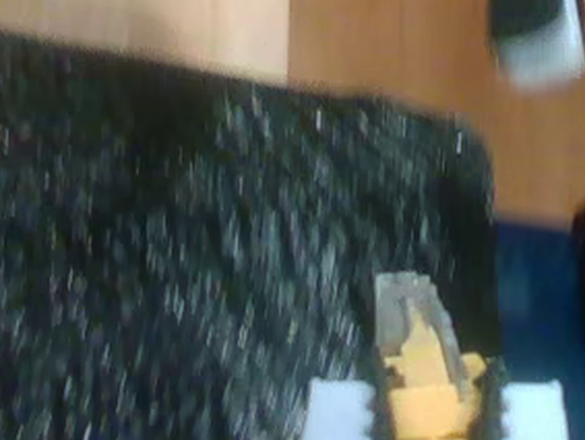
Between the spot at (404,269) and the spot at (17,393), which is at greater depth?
spot at (404,269)
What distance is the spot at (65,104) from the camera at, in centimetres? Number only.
53.8
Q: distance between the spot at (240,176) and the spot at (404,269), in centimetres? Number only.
8.5
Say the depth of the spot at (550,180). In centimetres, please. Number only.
182.9
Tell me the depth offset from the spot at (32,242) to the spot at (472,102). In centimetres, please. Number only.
131.3
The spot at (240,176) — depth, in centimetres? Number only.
55.6
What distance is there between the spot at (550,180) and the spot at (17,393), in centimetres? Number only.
142.4
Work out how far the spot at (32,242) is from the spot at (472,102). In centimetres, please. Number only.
137.4
